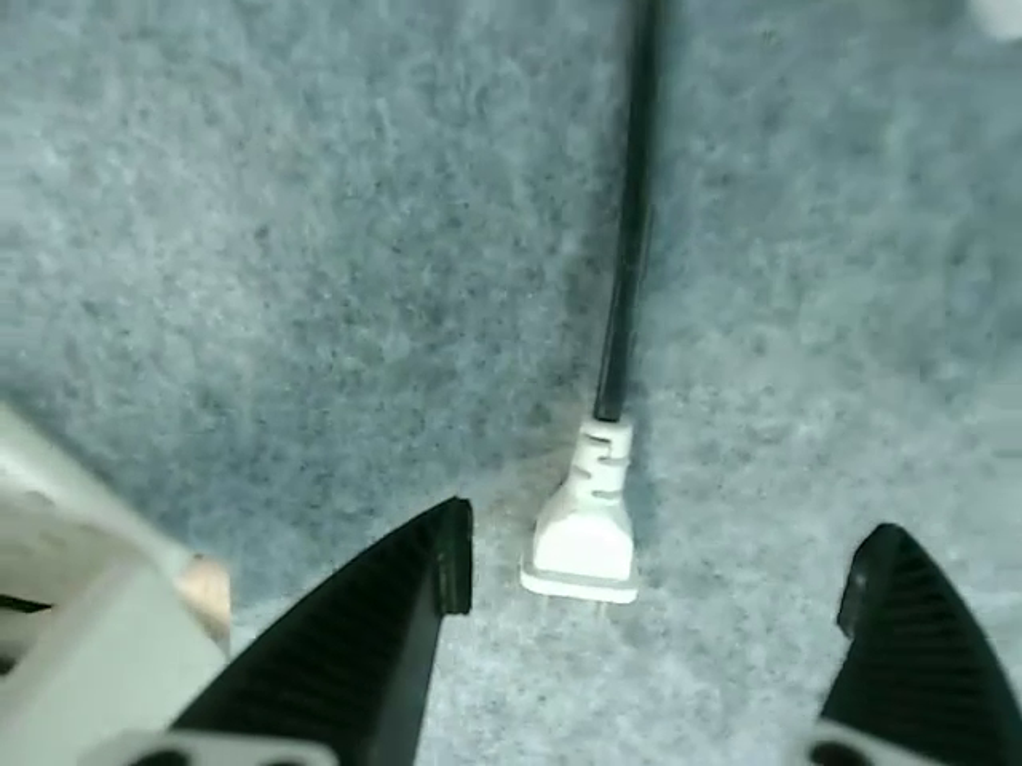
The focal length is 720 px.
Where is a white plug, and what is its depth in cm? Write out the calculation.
Pixel: (580, 557)
Opposite edges: (578, 434), (578, 597)
Apparent size = 597 − 434 = 163 px
Real size ≈ 3.4 cm
Distance = focal length × real size ÷ apparent size = 720 × 3.4 ÷ 163 = 15.0 cm
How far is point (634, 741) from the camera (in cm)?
17.9
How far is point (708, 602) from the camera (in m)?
0.159
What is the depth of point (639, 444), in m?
0.143
